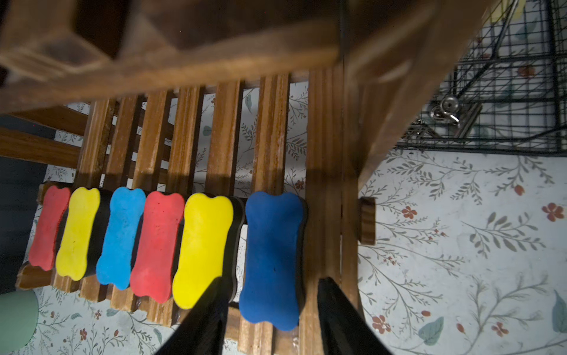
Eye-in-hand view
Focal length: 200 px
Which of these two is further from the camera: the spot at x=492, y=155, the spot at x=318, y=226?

spot at x=492, y=155

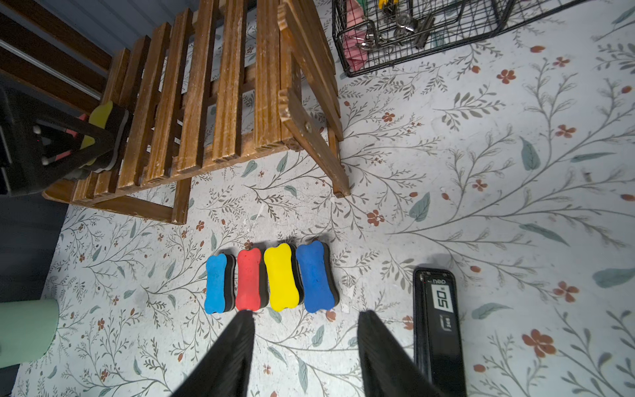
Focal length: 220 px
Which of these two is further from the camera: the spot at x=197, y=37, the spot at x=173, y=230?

spot at x=173, y=230

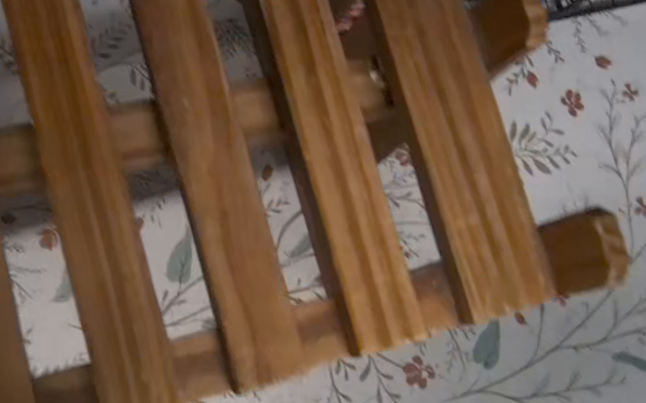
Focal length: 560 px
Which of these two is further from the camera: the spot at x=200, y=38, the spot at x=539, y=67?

spot at x=539, y=67

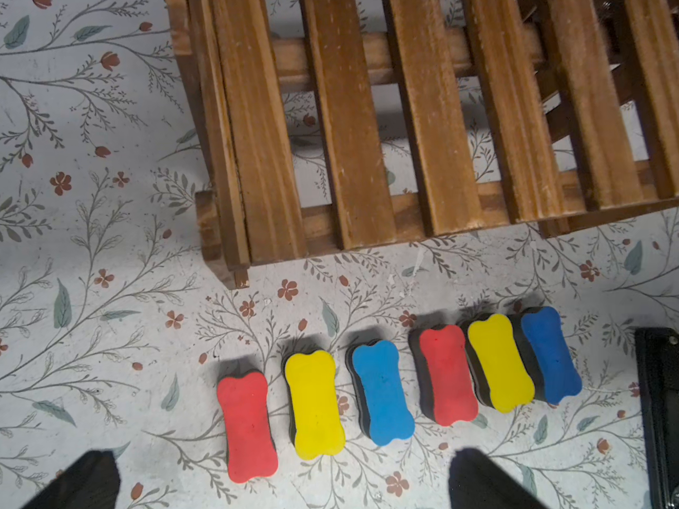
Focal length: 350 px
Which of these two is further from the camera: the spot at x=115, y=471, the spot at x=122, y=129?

spot at x=122, y=129

